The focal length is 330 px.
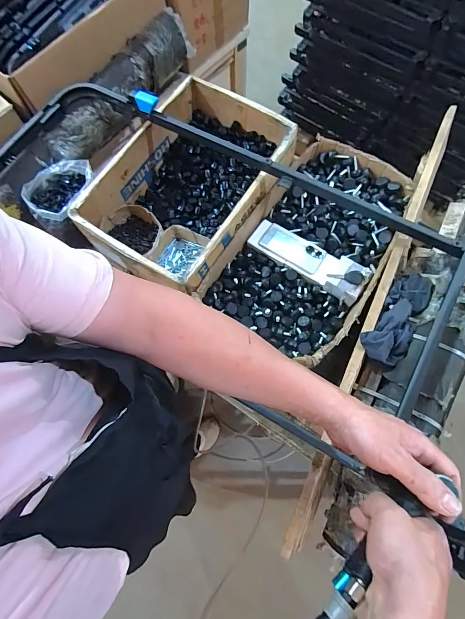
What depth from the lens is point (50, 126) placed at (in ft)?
2.71

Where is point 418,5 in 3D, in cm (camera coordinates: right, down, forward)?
(60.0, -97.9, 104.9)

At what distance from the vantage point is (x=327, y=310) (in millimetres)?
796

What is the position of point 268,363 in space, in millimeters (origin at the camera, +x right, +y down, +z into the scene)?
(42, 64, 385)

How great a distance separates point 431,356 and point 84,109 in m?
1.01

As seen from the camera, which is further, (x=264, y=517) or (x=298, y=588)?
(x=264, y=517)

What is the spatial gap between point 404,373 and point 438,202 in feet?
4.55

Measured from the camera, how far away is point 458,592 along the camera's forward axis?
151.9cm

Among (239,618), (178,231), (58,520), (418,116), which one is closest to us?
(58,520)

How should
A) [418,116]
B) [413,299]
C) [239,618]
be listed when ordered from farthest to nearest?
[418,116] > [239,618] > [413,299]

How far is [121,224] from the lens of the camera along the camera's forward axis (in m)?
0.91

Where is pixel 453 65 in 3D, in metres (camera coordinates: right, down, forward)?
(0.747, -0.826, 1.101)

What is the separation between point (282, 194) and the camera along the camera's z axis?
0.91m

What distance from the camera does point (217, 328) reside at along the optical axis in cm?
38.0

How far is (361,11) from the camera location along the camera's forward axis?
1.19 m

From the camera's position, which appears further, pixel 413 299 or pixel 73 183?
pixel 73 183

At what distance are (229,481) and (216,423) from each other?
236mm

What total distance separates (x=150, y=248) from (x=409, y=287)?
2.072ft

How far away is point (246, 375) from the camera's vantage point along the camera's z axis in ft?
1.26

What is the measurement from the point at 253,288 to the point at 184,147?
0.50 m

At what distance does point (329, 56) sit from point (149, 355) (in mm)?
1607

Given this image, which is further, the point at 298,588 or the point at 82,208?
the point at 298,588

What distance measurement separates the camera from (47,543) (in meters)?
0.26
